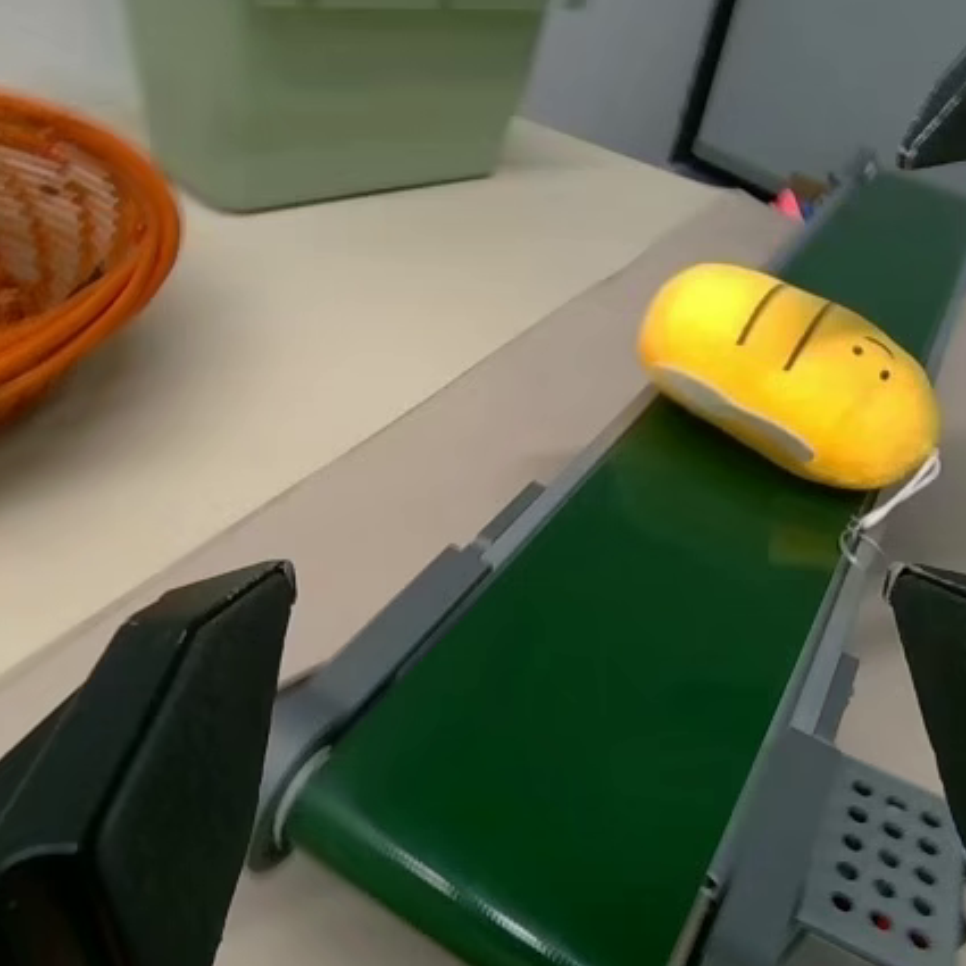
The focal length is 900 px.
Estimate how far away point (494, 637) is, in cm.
21.2
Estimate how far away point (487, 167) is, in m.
0.65
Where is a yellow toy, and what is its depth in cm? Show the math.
Location: (778, 364)
Opposite edges: (660, 294), (928, 456)
Size in the image = sqrt((928 - 660)^2 + (456 - 294)^2) = 313 px
Physical size: about 9.5 cm
Distance from the camera = focal length * physical size / size in the image = 900 * 9.5 / 313 = 27.3 cm
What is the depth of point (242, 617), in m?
0.09
